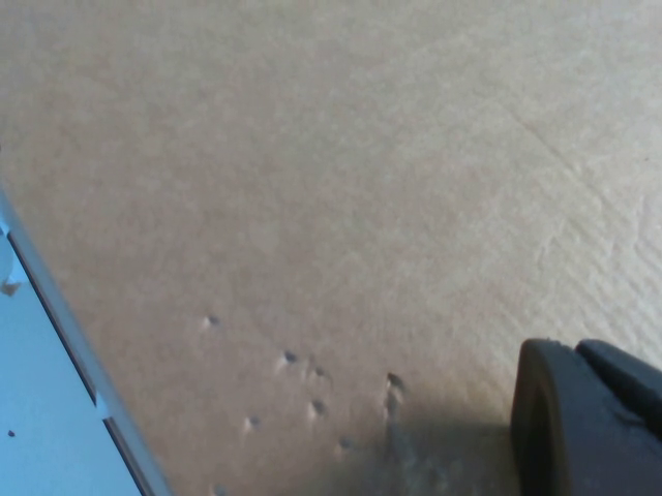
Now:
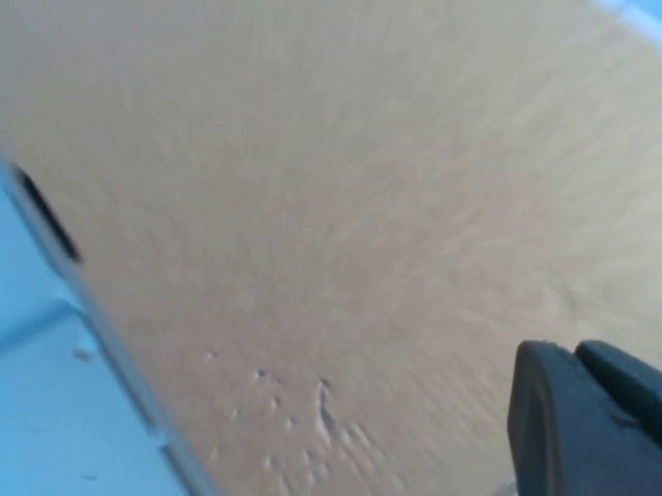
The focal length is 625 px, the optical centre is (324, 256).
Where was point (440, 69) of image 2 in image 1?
out of view
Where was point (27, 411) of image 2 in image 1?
out of view
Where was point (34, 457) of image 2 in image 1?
out of view
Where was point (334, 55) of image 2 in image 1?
out of view
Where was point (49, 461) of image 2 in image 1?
out of view
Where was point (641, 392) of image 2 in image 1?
on the gripper
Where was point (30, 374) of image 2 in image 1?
out of view
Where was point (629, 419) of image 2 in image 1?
on the gripper
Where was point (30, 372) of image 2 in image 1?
out of view
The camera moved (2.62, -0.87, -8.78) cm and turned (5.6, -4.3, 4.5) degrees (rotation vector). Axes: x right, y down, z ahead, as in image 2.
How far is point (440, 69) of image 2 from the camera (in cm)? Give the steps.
In image 1: out of view, so can't triangulate
Depth by eye ≈ 28.9 cm
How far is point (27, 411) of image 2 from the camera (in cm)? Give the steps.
In image 1: out of view, so can't triangulate
Depth by eye ≈ 49.3 cm
